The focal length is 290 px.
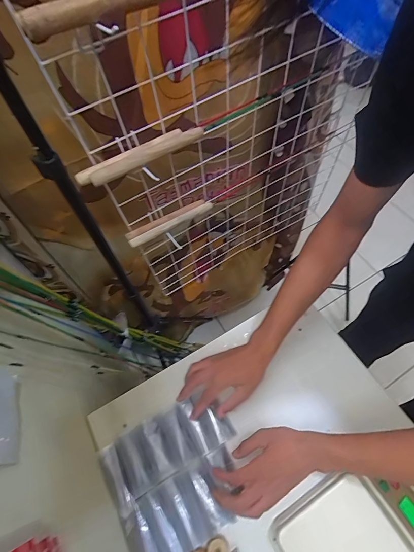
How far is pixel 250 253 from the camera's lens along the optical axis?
103.5cm

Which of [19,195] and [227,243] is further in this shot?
[227,243]

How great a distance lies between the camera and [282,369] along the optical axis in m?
0.554

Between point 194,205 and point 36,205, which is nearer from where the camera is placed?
point 36,205

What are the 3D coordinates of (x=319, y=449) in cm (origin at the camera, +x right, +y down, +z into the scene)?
(15.5, 23.8, 39.9)

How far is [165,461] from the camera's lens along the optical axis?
0.489m

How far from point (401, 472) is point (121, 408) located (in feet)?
1.432

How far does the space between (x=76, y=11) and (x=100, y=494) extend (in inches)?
25.46

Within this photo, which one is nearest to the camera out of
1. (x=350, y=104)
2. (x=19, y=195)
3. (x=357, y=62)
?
(x=19, y=195)

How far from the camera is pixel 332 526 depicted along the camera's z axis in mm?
418

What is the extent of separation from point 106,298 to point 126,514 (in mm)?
510

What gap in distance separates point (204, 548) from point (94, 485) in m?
0.205

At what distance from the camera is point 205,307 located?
1.120m

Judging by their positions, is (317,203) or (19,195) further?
(317,203)

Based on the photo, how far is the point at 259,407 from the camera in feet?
1.730

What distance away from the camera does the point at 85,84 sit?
0.446m

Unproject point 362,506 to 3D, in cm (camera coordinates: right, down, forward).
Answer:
(23.1, 34.3, 43.3)

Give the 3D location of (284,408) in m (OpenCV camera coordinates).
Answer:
(0.139, 0.237, 0.522)

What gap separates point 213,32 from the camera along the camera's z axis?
464 millimetres

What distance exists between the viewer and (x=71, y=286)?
72.5 cm

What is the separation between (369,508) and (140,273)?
66.1 cm

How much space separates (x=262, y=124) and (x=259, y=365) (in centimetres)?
44.5

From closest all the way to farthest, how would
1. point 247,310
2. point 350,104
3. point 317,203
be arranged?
point 350,104, point 317,203, point 247,310
